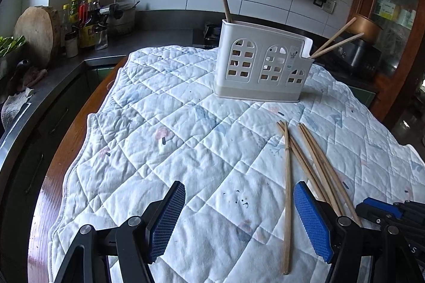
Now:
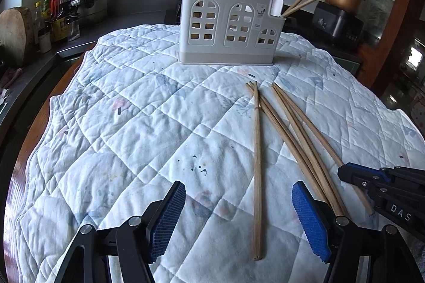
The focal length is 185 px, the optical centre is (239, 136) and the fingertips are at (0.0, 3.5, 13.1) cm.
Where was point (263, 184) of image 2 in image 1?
[291, 216]
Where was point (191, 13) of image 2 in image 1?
[231, 51]
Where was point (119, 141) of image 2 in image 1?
[167, 171]
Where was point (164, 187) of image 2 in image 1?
[213, 216]
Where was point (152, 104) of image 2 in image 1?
[195, 137]
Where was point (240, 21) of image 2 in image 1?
[274, 62]
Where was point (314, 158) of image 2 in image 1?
[332, 194]
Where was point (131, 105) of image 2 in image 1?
[174, 136]
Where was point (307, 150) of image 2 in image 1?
[327, 187]
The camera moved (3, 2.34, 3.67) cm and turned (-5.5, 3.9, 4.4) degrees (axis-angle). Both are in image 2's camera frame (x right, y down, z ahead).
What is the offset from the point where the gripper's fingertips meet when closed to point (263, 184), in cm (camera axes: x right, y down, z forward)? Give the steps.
In image 1: (291, 216)
Lens distortion: too large to triangulate
Estimated depth: about 16.4 cm
Right of the camera: about 2.2 cm
Down from the camera: about 4.4 cm
From the fingertips = (right, down, depth) - fingertips = (2.2, 4.4, 16.4) - (0.0, 3.5, 13.1) = (2.2, 0.9, 3.3) cm
Is that point where the fingertips would close? no
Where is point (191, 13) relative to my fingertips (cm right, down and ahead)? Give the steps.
In image 1: (231, 51)
Lens distortion: too large to triangulate
Estimated depth: about 23.6 cm
Right of the camera: about -7.5 cm
Down from the camera: about -19.2 cm
From the fingertips = (right, down, depth) - fingertips = (-7.5, -19.2, 23.6) - (0.0, 3.5, 13.1) = (-7.5, -22.7, 10.5) cm
Is that point where the fingertips would close? no
